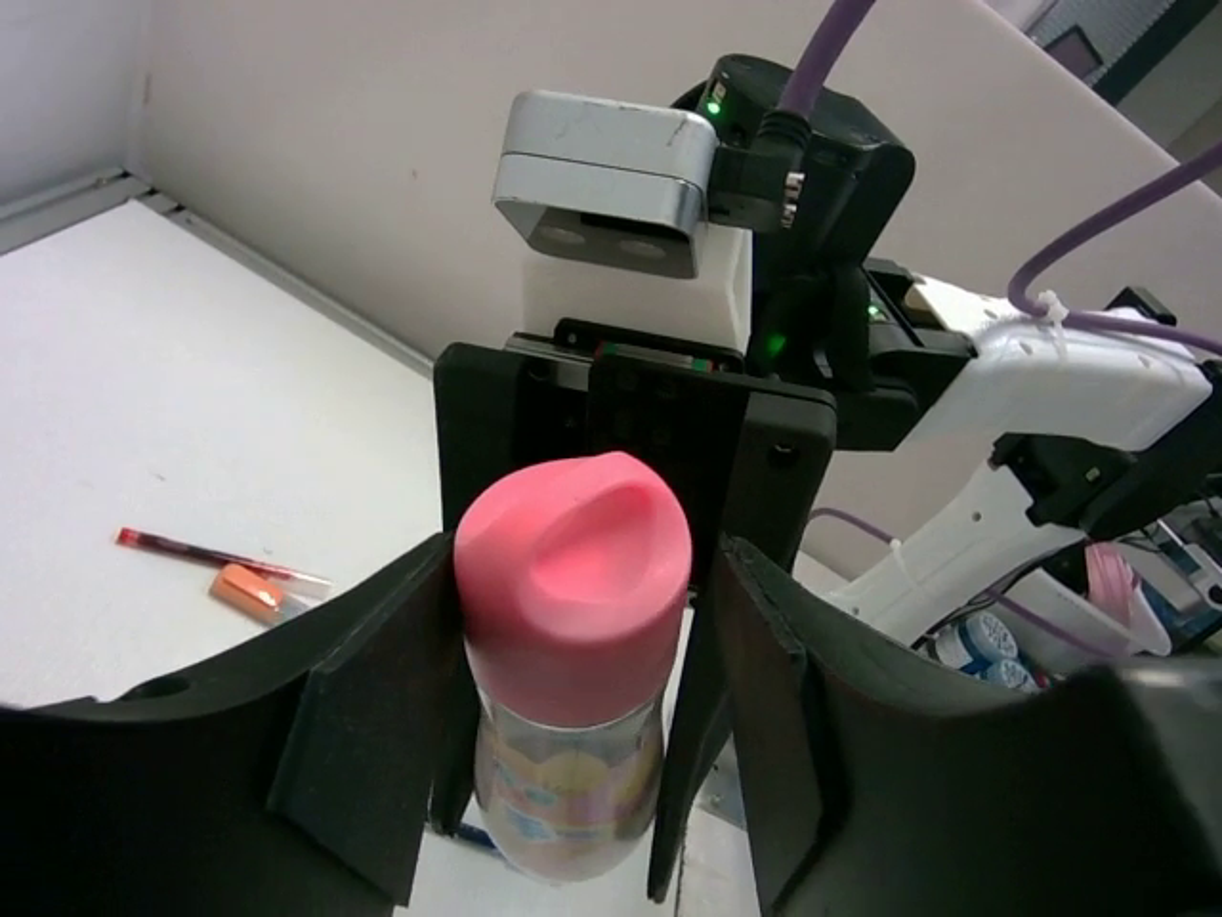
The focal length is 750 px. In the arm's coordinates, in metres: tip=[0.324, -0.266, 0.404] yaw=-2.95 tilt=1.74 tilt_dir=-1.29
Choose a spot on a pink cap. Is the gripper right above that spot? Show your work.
Pink cap: at (573, 574)
Spot straight below the gripper: (584, 552)
Error right in the picture ≈ -0.008 m
Error up in the picture ≈ -0.022 m
Picture right, in the arm's axes = (cos(yaw), sin(yaw)) = (cos(-2.95), sin(-2.95)) = (-0.982, -0.190)
Picture up, in the arm's axes = (-sin(yaw), cos(yaw)) = (0.190, -0.982)
Move = error right × picture right + error up × picture up = -0.008 × (-0.982, -0.190) + (-0.022) × (0.190, -0.982) = (0.004, 0.023) m
New position = tip + move = (0.324, -0.266) + (0.004, 0.023) = (0.328, -0.243) m
Distance to move = √(0.004² + 0.023²) = 0.023 m
Lined up (within 0.02 m)? 0.023 ≥ 0.02, so no
